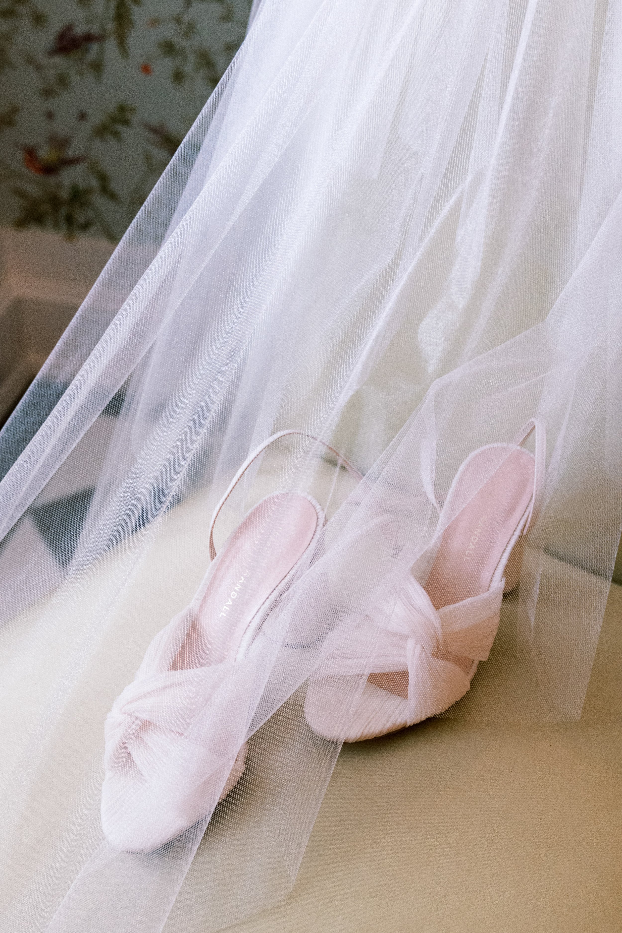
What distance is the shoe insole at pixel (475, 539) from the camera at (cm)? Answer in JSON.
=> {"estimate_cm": 67.4}
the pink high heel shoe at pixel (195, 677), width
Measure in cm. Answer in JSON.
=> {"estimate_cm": 6.7}
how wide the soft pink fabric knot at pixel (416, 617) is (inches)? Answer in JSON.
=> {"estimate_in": 1.1}
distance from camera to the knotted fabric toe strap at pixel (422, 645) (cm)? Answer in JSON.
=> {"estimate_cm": 58.9}
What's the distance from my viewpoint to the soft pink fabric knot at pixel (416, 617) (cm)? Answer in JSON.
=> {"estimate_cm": 58.7}
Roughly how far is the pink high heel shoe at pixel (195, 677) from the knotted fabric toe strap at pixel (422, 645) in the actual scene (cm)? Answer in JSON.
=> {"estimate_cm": 12.3}
